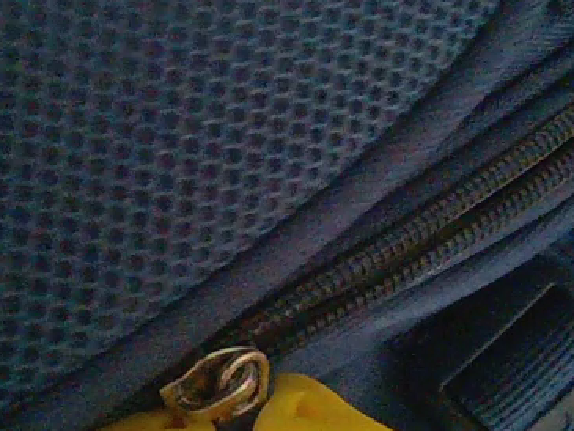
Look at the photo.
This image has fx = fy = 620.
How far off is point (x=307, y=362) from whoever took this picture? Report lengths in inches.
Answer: I'd estimate 3.4 inches.
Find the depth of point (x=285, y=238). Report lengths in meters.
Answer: Around 0.076 meters.
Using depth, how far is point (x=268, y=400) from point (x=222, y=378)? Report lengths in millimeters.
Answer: About 10 millimeters.
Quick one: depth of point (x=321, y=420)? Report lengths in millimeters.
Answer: Roughly 80 millimeters.
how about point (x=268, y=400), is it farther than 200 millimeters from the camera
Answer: no
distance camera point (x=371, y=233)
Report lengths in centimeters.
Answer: 8.4 centimeters.
